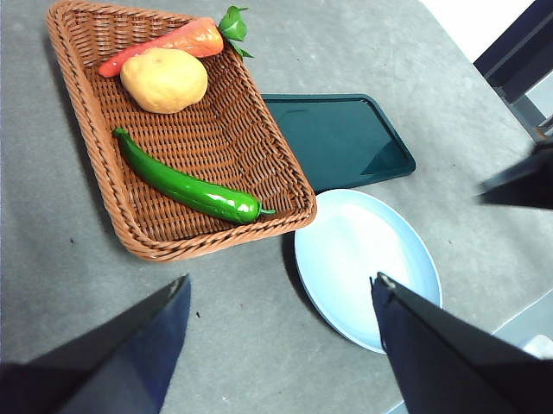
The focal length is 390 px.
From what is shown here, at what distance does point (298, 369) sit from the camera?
364 mm

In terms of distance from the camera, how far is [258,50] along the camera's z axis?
1.997 ft

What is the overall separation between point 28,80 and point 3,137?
0.078 metres

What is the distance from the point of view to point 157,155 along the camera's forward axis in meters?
0.406

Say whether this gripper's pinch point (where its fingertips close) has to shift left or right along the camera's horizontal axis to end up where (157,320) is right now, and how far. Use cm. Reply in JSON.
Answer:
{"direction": "left", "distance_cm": 3.2}

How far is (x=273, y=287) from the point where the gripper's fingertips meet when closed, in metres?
0.270

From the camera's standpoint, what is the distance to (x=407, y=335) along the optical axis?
104 mm

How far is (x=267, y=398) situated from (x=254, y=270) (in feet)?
0.385

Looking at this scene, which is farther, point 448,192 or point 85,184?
point 448,192

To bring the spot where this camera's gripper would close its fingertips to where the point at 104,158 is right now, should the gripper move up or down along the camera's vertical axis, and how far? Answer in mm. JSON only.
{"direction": "up", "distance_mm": 67}

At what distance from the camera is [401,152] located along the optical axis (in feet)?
2.051

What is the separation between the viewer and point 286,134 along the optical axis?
0.521 meters

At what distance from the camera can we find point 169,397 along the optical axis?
1.000 ft

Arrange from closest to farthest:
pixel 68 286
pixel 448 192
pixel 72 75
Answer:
pixel 68 286 → pixel 72 75 → pixel 448 192

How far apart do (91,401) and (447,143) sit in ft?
2.445

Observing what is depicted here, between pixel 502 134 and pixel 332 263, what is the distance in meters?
0.625

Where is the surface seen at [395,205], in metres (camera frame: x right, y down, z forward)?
(0.159, -0.002, 0.558)

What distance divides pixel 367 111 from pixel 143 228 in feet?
1.402

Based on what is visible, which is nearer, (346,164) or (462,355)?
(462,355)

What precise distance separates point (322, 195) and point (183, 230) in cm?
18.2

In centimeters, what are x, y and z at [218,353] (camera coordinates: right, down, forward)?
(-5.6, 12.6, 33.9)

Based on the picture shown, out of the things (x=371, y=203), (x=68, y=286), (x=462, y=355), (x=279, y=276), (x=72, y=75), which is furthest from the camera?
(x=371, y=203)

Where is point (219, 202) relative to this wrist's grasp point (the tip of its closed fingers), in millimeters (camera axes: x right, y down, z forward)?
(-59, -32, 234)

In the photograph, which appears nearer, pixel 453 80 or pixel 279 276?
pixel 279 276

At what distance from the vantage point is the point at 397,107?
2.328ft

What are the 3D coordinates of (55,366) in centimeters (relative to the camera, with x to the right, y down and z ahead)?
(-3.9, 2.8, 6.8)

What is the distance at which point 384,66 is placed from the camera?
0.772 m
